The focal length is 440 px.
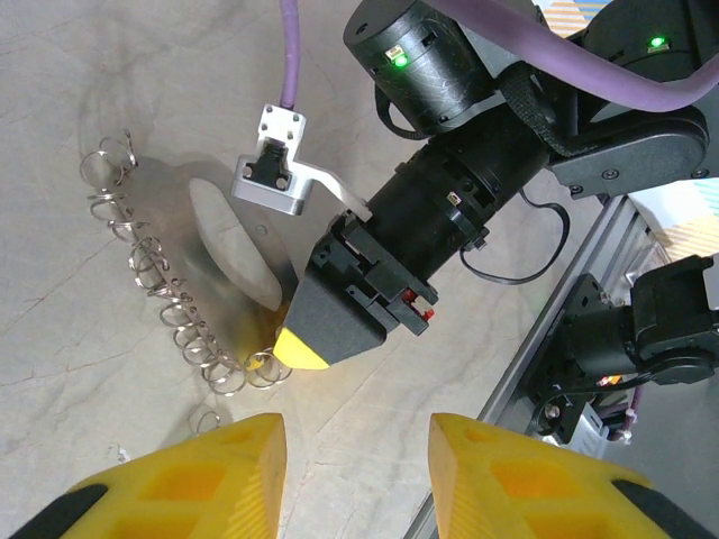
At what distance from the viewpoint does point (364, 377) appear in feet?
1.033

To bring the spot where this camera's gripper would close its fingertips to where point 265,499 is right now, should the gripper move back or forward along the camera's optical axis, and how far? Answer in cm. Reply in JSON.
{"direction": "back", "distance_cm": 1.8}

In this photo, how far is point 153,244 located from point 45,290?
0.199ft

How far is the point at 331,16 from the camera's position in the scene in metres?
0.417

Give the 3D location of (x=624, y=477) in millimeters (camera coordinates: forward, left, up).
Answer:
(64, -40, -30)

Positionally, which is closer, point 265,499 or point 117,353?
point 265,499

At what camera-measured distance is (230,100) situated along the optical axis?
1.072ft

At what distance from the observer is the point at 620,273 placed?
0.565 metres

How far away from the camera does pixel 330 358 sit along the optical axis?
0.247m

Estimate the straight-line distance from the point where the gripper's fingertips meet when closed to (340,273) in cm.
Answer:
13.9

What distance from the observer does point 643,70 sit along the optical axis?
173 mm

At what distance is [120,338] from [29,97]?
15.2 cm

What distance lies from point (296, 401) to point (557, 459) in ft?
0.757

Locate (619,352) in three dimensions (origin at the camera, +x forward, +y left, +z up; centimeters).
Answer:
(38.3, -23.3, -7.1)

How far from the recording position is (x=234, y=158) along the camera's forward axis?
0.314 m

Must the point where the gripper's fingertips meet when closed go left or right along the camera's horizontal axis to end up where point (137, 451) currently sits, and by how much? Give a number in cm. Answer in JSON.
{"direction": "left", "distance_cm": 11.4}

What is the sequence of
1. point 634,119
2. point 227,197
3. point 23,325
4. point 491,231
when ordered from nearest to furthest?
1. point 634,119
2. point 23,325
3. point 227,197
4. point 491,231

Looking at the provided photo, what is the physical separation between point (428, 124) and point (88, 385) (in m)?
0.216

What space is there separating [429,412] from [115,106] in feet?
1.001

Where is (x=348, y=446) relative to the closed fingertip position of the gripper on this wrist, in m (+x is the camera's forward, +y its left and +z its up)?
(0.199, 0.004, -0.081)

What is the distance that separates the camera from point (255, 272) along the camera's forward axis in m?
0.296

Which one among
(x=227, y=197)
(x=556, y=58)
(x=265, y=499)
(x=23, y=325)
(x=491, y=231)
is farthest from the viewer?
(x=491, y=231)

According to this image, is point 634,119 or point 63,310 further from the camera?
point 63,310

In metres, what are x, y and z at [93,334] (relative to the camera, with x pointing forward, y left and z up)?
(0.235, 0.139, -0.034)

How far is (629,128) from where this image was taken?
176 millimetres

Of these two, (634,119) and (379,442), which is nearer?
(634,119)

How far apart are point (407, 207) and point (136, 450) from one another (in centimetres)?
18.9
